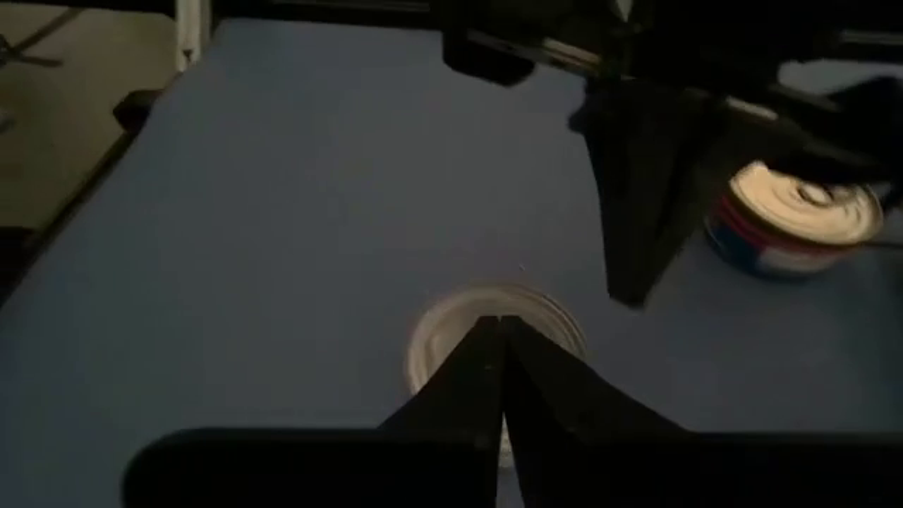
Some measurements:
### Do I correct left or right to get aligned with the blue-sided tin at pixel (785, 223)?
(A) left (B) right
B

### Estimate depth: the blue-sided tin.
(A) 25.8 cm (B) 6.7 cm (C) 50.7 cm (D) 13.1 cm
A

